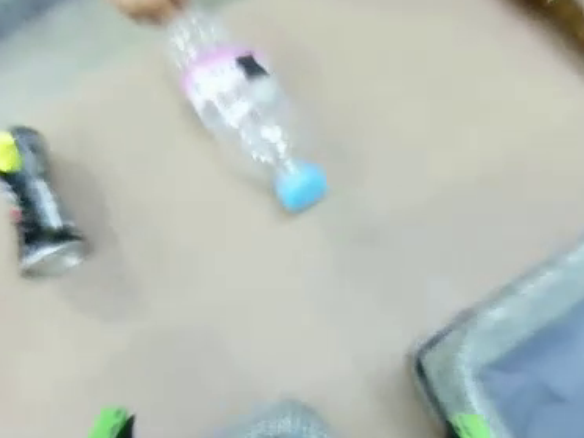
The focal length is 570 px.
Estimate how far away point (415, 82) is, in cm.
39.9
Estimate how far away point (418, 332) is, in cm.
36.5
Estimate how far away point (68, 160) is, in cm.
42.2
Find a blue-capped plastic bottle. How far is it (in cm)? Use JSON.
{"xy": [228, 83], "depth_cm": 37.5}
